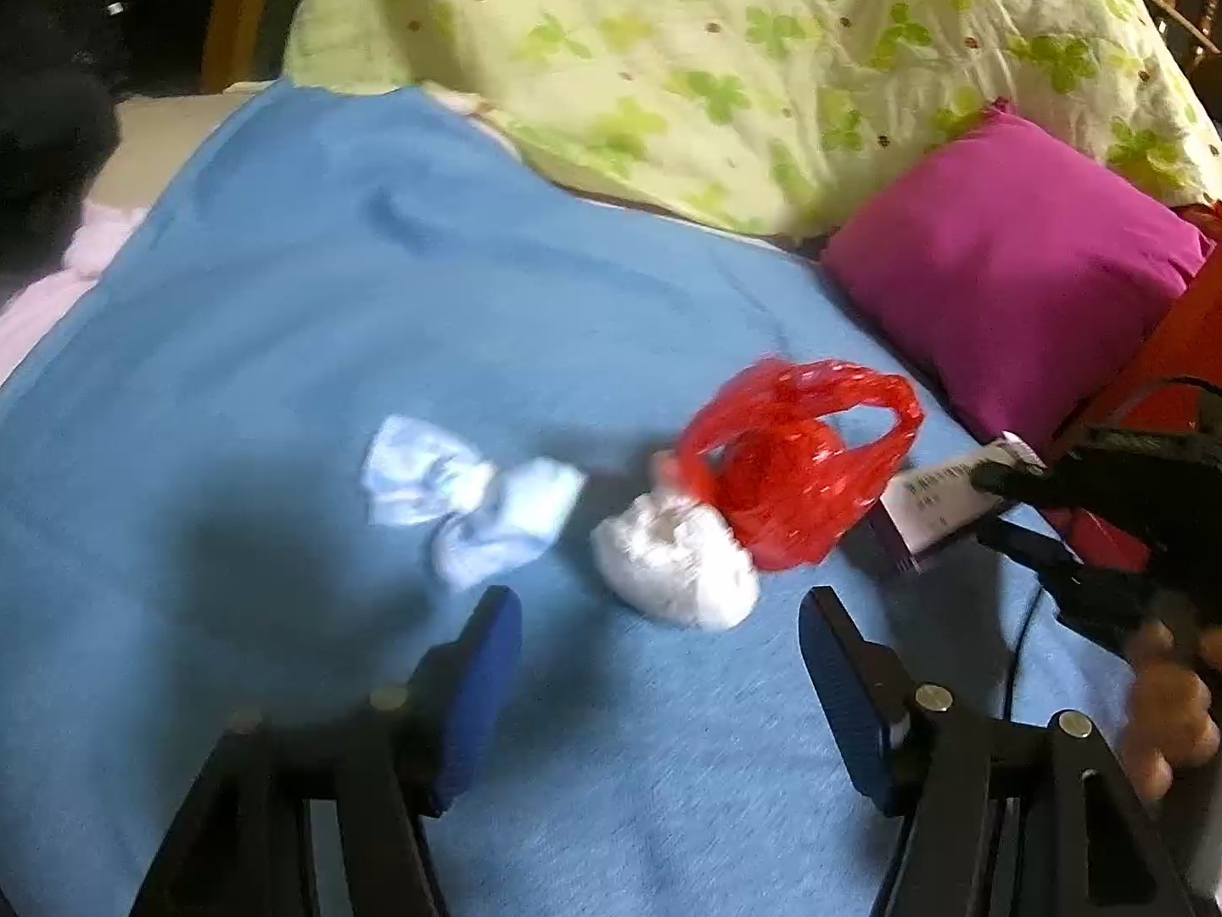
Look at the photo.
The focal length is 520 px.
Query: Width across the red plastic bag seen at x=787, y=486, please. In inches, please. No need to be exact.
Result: around 3in
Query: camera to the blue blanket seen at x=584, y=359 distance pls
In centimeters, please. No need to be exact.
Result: around 28cm
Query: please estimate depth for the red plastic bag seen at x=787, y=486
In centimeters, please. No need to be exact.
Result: around 16cm
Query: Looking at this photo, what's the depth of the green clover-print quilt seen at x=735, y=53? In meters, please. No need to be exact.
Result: around 0.60m
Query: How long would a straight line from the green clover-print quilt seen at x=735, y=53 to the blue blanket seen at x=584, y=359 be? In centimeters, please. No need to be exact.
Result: around 67cm
